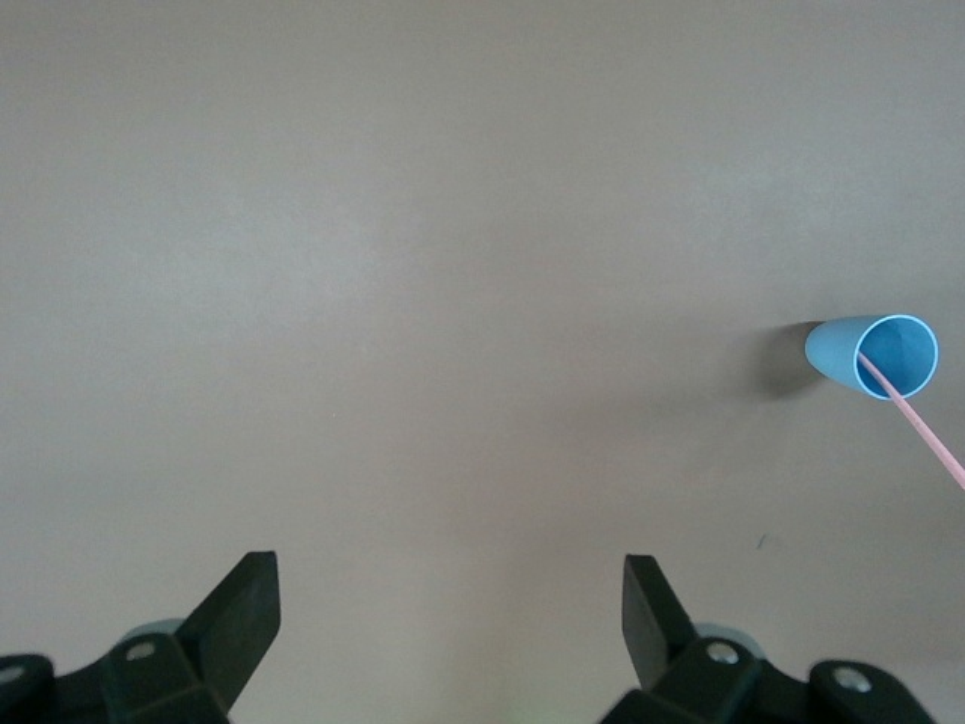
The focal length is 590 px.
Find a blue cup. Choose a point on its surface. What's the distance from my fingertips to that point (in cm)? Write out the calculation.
Where the fingertips would meet: pixel (450, 589), depth ≈ 16.4 cm
Blue cup: pixel (899, 343), depth ≈ 55.9 cm
Ahead = object depth - fingertip depth = 55.9 - 16.4 = 39.5 cm
Right of the fingertips ≈ 40.8 cm
Down from the fingertips ≈ -8.7 cm
Total distance = √(ahead² + right² + down²) = √(39.5² + 40.8² + (-8.7)²) = 57.5 cm
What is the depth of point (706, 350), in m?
0.62
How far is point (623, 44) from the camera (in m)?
0.58
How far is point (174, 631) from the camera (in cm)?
11.6
